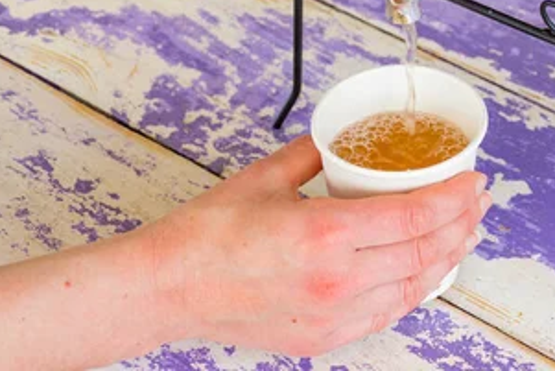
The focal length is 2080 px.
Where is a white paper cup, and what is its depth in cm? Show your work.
Pixel: (393, 100)
Edge pixels: (316, 146), (487, 113)
Size in the image = √((487 − 316)² + (146 − 113)²) = 174 px
Physical size ≈ 7.8 cm
Depth = focal length × physical size ÷ size in the image = 2080 × 7.8 ÷ 174 = 93.2 cm
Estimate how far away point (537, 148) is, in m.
1.040
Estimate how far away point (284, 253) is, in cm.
87.0
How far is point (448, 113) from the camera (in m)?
0.934
